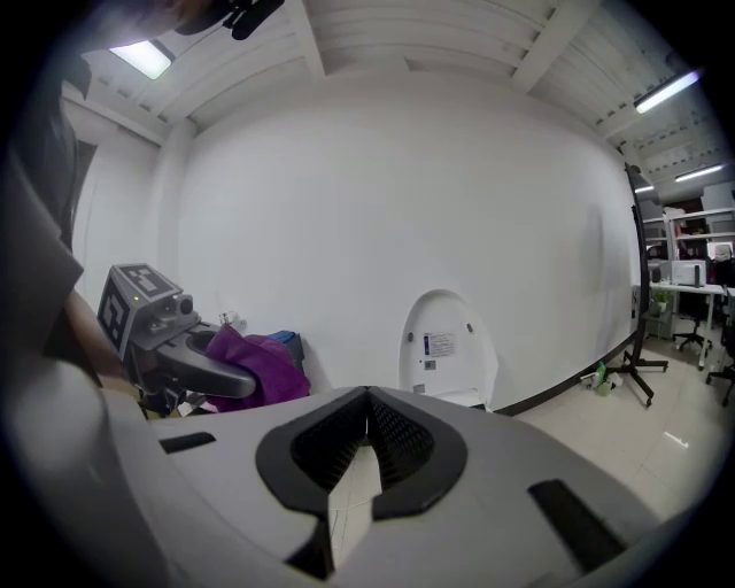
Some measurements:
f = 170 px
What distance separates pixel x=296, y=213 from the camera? The camera is 81 centimeters from pixel x=296, y=213.
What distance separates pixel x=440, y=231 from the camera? The camera is 81 centimeters from pixel x=440, y=231.
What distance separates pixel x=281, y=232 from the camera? The camera is 82 centimeters from pixel x=281, y=232.
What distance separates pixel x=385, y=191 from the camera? The camera is 80 centimeters from pixel x=385, y=191.
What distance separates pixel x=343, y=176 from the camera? The camera is 80 centimeters from pixel x=343, y=176.
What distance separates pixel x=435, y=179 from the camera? The camera is 80 centimeters from pixel x=435, y=179.
